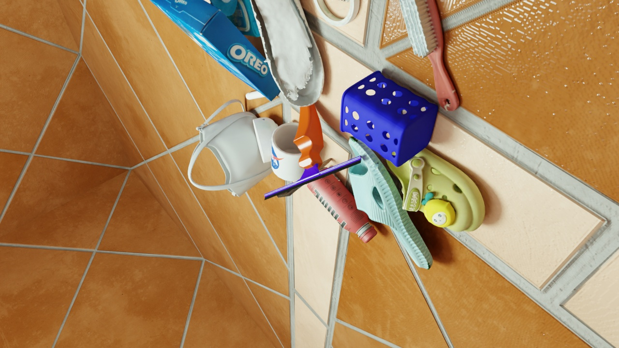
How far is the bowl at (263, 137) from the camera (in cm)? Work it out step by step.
Opposite edges: (260, 117), (270, 161)
Real size ≈ 10.6 cm
Apparent size = √((270 − 260)² + (161 − 117)²) = 45 px
Focal length ≈ 440 px
Depth = focal length × real size / apparent size = 440 × 10.6 / 45 = 103.6 cm
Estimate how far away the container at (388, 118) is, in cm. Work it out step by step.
Opposite edges: (344, 91), (429, 142)
Real size ≈ 14.7 cm
Apparent size = √((429 − 344)² + (142 − 91)²) = 99 px
Depth = focal length × real size / apparent size = 440 × 14.7 / 99 = 65.3 cm
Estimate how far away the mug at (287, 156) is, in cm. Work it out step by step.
Opposite edges: (283, 123), (291, 182)
Real size ≈ 12.8 cm
Apparent size = √((291 − 283)² + (182 − 123)²) = 60 px
Depth = focal length × real size / apparent size = 440 × 12.8 / 60 = 93.9 cm
